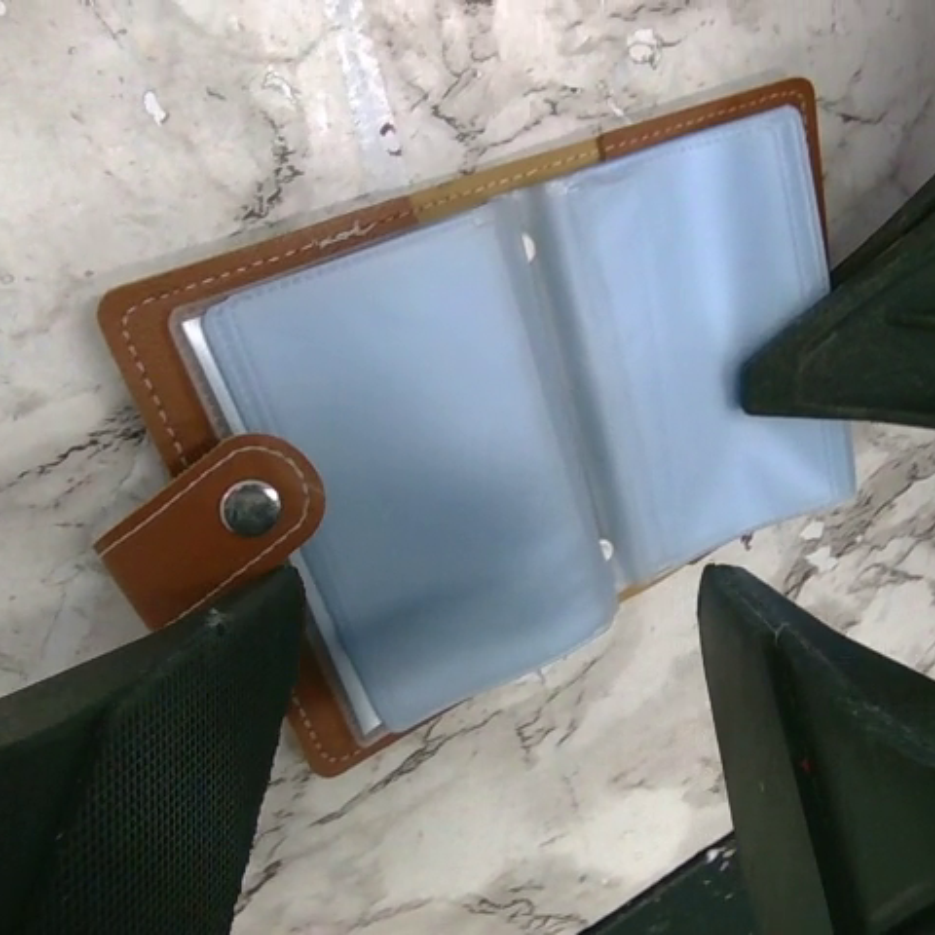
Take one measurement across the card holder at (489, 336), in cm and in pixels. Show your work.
True span ≈ 9.9 cm
Edge pixels: (449, 184), (595, 632)
Apparent span = sqrt((595 - 449)^2 + (632 - 184)^2) = 471 px
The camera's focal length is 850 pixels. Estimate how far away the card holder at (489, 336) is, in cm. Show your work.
Depth = focal length * true span / apparent span = 850 * 9.9 / 471 = 17.9 cm
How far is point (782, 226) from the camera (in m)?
0.189
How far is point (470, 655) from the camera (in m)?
0.175
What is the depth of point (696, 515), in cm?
20.2
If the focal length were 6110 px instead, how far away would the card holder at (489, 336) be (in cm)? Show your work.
Depth = focal length * true span / apparent span = 6110 * 9.9 / 471 = 128.4 cm
